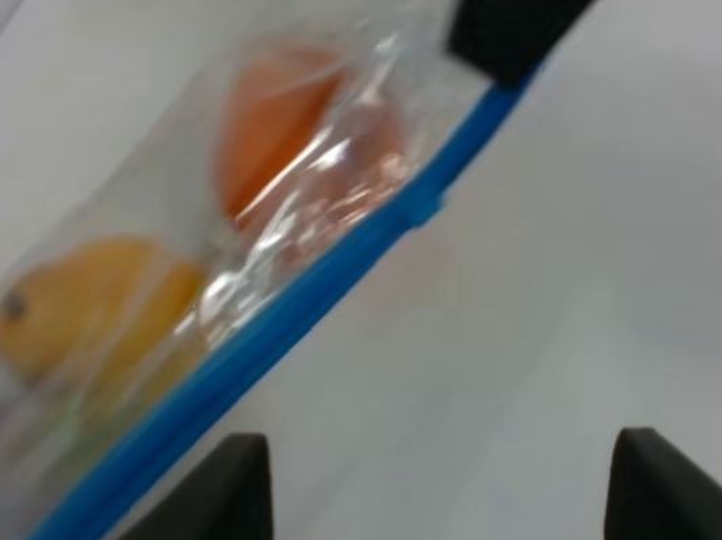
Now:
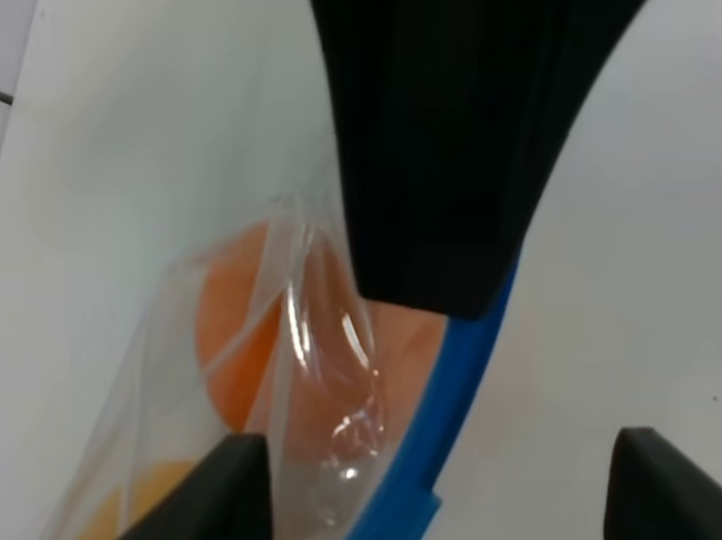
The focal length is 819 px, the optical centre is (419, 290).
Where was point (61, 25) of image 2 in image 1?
out of view
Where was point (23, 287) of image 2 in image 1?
[72, 60]
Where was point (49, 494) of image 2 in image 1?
[45, 232]
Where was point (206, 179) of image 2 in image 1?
[273, 24]
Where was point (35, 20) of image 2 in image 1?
out of view
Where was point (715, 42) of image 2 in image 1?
[713, 50]
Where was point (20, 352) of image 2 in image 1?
[53, 112]
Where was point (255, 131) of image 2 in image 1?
[329, 0]
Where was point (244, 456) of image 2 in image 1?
on the gripper
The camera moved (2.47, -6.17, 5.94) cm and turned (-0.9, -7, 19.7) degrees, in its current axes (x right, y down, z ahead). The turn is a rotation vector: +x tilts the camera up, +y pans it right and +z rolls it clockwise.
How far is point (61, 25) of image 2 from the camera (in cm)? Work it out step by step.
Match in image 1: out of view, so can't triangulate
Estimated depth ≈ 39.0 cm
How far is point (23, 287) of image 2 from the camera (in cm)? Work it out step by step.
Match in image 1: (72, 60)
Lens distortion: small
Corrected for the turn = (72, 60) rotated by (0.9, 7, -19.7) degrees = (126, 166)
Parallax in y = 166 - 287 = -121 px
Pixels from centre = 166 - 290 = -124 px
Depth = (focal length × move down - pixels from centre × move ahead) / parallax = (819 × (-6.17) - (-124) × 5.94) / (-121) = (-5053.23 - (-736.56)) / (-121) = -4316.67 / (-121) = 35.7 cm
